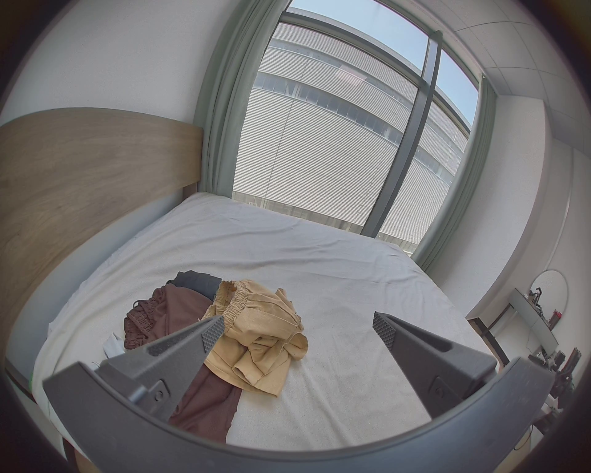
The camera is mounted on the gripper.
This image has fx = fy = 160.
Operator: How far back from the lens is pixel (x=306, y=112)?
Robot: 105.1 centimetres
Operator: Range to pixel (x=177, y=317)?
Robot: 27.7 centimetres
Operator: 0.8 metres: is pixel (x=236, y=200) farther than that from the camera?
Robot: Yes
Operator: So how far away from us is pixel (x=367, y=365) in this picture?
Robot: 37.0 centimetres
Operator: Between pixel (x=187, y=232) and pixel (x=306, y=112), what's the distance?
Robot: 118.5 centimetres
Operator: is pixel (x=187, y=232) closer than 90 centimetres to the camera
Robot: Yes
